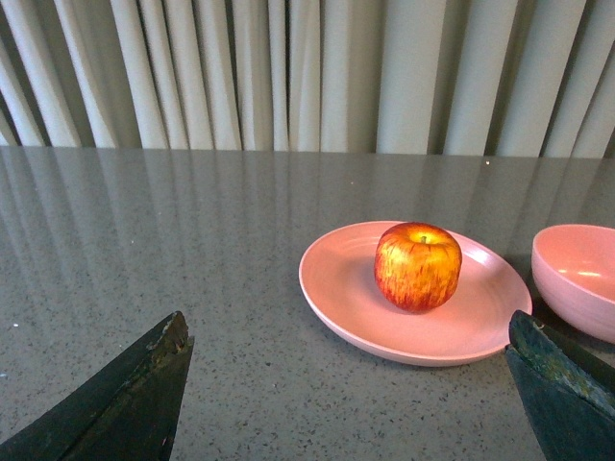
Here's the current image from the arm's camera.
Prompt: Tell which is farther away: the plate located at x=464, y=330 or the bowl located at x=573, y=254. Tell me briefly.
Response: The bowl, by depth.

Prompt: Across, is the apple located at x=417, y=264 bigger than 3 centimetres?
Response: Yes

